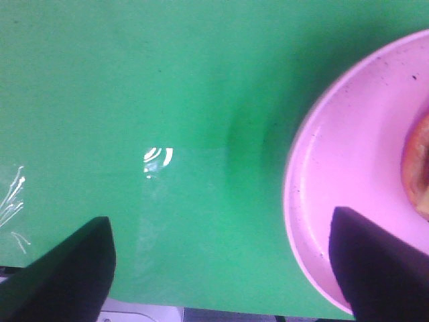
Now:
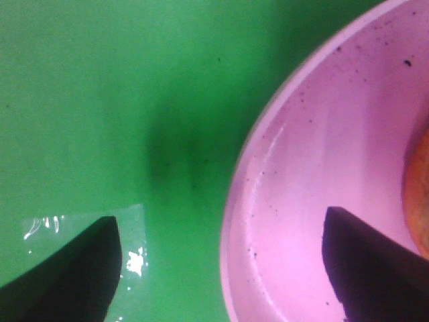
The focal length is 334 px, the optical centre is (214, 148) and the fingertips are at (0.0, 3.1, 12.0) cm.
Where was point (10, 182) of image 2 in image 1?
[147, 120]
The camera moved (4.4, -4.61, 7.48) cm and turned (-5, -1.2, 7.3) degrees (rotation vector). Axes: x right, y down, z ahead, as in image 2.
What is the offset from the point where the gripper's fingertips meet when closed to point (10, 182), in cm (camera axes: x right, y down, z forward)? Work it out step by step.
Same point in image 1: (147, 120)
Lens distortion: small
With the camera's turn undone = (147, 120) rotated by (5, 1.2, -7.3) degrees = (149, 99)
Parallax in x = 149 - 10 = 139 px
Pixels from centre = 149 - 214 = -65 px
Depth = (focal length * move right - pixels from centre * move ahead) / parallax = (334 * 4.4 - (-65) * 7.48) / 139 = (1469.6 - (-486.2)) / 139 = 1955.8 / 139 = 14.1 cm
Right of the camera = (x - centre x) * depth / focal length = (10 - 214) * 14.1 / 334 = -8.6 cm
Down from the camera = (y - centre y) * depth / focal length = (182 - 148) * 14.1 / 334 = 1.4 cm
From the fingertips = (right, down, depth) - fingertips = (-8.6, 1.4, 14.1) - (0.0, 3.1, 12.0) = (-8.6, -1.7, 2.1) cm
If I closed now, would that point be between the fingertips? no
